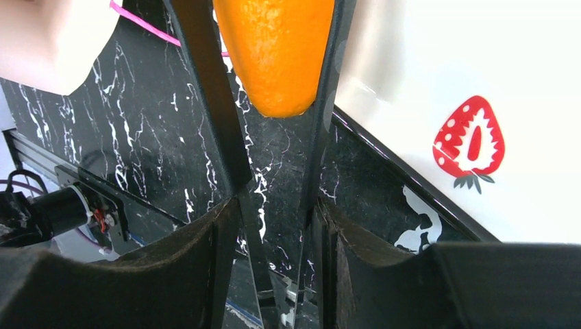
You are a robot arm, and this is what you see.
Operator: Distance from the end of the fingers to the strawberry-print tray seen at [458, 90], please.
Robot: 10.2 centimetres from the fingertips.
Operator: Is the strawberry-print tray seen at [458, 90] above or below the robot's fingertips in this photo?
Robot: In the photo, the strawberry-print tray seen at [458, 90] is above the robot's fingertips.
